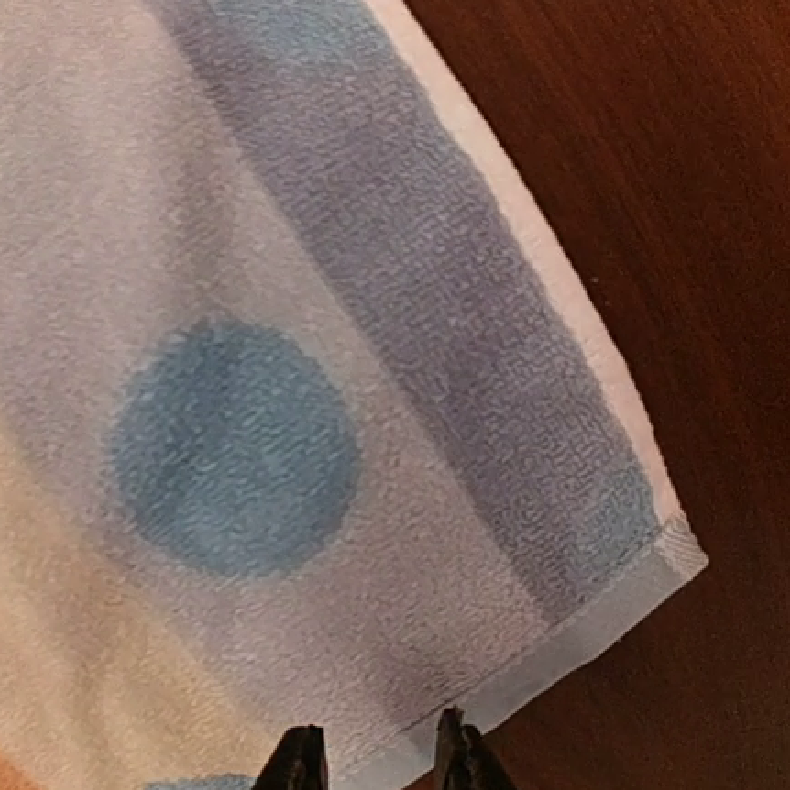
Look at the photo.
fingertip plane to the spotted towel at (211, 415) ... 37 millimeters.
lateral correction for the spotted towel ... Left 31 millimeters.
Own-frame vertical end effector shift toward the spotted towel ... Up.
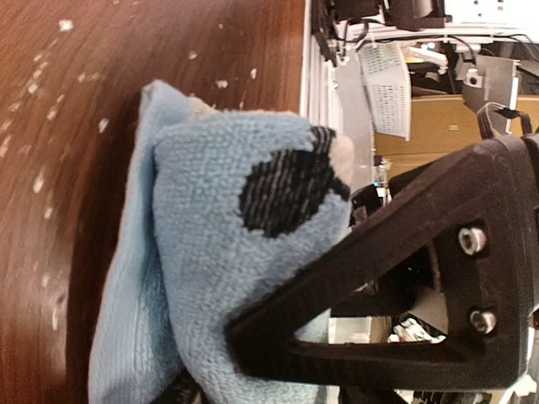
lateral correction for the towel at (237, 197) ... Left 10 millimeters.
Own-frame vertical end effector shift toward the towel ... Up.
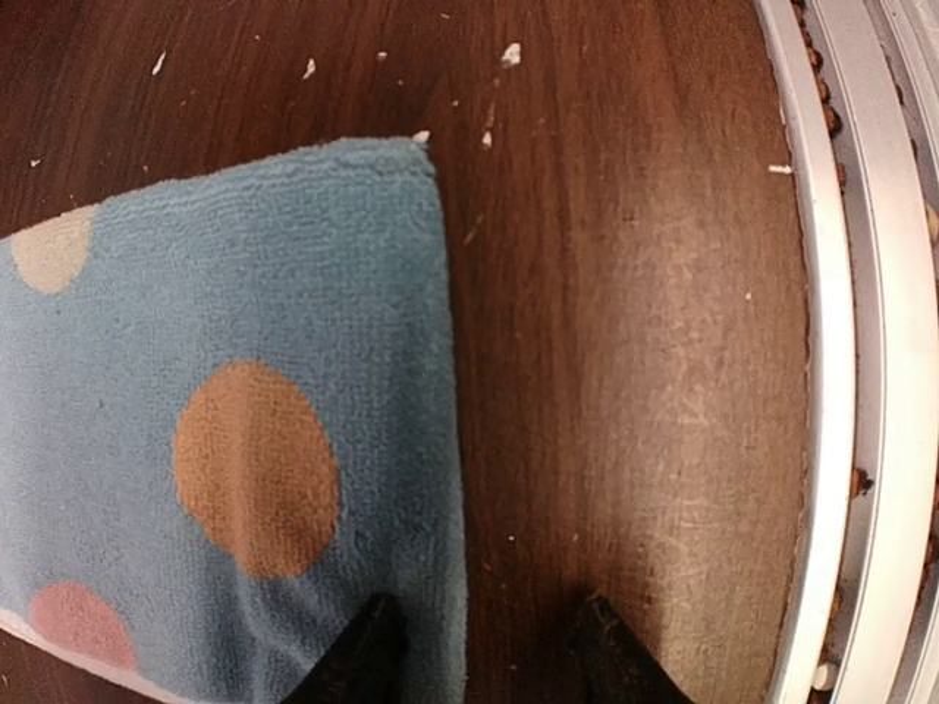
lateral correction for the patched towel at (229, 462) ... Left 53 millimeters.
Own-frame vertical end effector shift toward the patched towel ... Up.
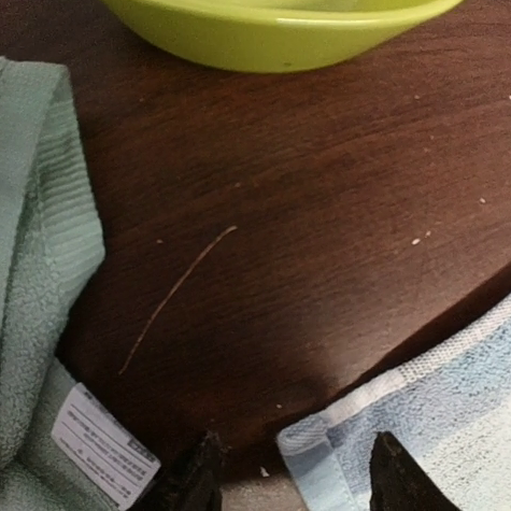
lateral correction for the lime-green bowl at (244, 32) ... Left 9 millimeters.
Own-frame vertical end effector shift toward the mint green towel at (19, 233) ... Up.
